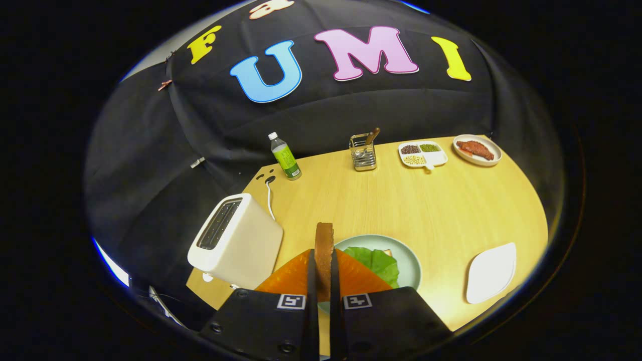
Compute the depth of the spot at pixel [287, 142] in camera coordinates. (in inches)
30.4 in

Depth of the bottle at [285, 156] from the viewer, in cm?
60.0 cm

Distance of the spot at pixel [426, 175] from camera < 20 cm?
No

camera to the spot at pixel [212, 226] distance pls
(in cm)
26.9 cm

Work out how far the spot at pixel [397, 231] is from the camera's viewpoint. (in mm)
321 mm

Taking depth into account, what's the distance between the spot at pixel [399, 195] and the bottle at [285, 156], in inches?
16.9 in

